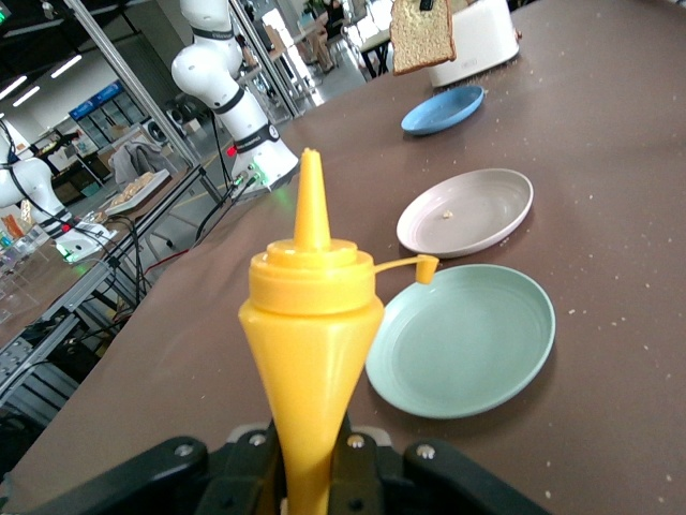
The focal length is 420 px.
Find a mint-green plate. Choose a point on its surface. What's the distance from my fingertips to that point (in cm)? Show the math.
Where the fingertips would meet: pixel (318, 410), depth ~ 16.4 cm
Mint-green plate: pixel (463, 340), depth ~ 44.0 cm
Forward = object depth - fingertip depth = 44.0 - 16.4 = 27.6 cm
Right of the fingertips ~ 13.6 cm
Down from the fingertips ~ 2.6 cm
Straight-line distance = sqrt(forward**2 + right**2 + down**2) = sqrt(27.6**2 + 13.6**2 + 2.6**2) = 30.9 cm
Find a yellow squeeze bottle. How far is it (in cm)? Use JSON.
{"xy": [311, 317], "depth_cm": 11.2}
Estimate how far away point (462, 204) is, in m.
0.637
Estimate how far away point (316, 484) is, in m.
0.116
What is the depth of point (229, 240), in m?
1.004
